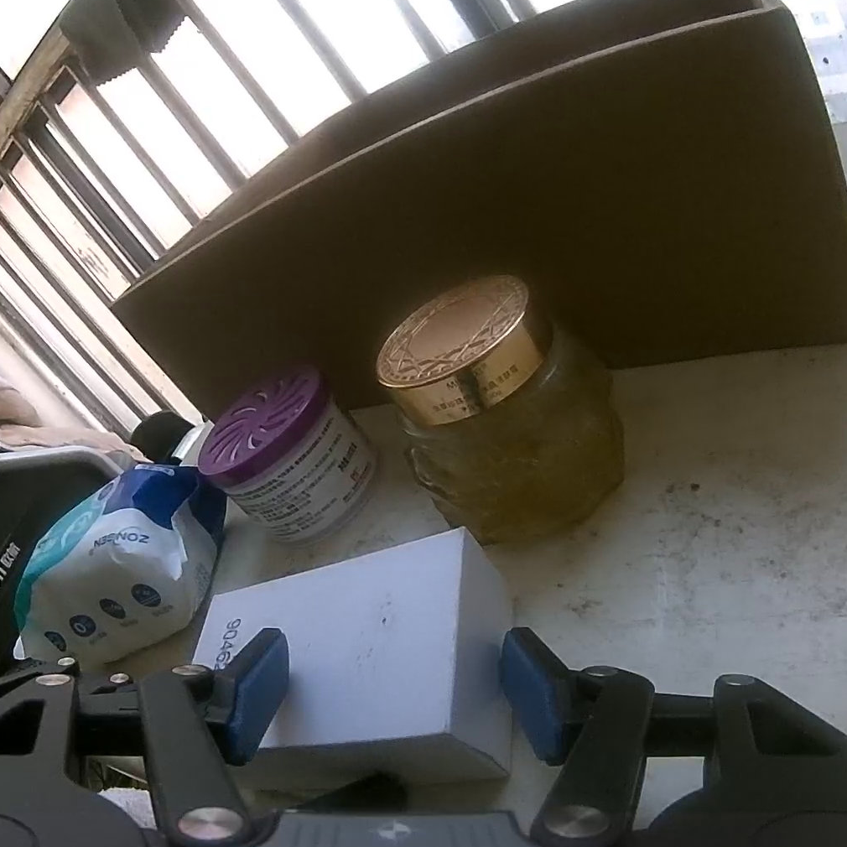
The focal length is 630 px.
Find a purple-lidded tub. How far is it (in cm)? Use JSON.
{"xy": [284, 452], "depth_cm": 24.4}
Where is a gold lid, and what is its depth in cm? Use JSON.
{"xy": [466, 350], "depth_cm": 16.9}
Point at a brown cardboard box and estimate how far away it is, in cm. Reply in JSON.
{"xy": [662, 183], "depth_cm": 16.4}
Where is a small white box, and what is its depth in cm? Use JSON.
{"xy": [397, 633], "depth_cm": 13.3}
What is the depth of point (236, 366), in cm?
33.7
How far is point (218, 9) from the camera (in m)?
0.613
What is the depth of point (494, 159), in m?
0.183
